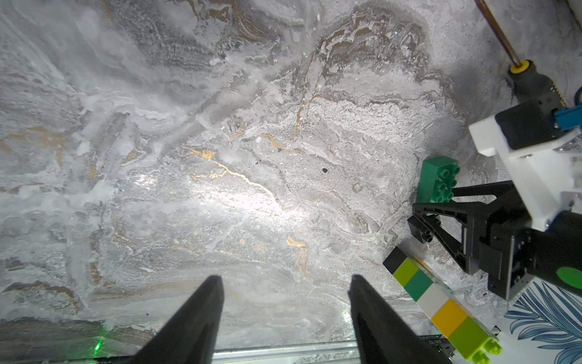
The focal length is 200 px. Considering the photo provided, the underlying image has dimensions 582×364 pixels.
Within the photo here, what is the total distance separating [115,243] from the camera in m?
0.174

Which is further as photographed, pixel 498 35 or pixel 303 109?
pixel 498 35

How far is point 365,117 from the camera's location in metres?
0.199

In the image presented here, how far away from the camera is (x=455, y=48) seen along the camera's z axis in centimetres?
19.9

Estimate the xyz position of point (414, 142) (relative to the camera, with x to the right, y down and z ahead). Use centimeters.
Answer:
(14.3, -3.2, 22.9)

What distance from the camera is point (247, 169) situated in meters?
0.184

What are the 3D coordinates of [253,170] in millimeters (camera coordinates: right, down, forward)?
(-30, -2, 186)

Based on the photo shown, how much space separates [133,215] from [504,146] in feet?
1.048

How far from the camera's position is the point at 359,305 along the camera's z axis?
0.281 feet

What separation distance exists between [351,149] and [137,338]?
0.966 ft

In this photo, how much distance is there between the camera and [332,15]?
0.519ft

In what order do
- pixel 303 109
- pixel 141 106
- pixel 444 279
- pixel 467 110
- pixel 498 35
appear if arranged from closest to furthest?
pixel 141 106, pixel 303 109, pixel 498 35, pixel 467 110, pixel 444 279

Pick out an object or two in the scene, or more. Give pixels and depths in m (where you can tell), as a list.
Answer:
- small black brick (422,231): 0.262 m
- giraffe (437,302): 0.229 m
- screwdriver (529,79)

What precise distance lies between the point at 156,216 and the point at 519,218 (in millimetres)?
319

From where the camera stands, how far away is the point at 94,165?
14.9cm

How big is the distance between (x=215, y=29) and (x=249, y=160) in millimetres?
93

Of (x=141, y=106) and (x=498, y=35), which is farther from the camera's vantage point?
(x=498, y=35)

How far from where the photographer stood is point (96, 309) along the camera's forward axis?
0.192m
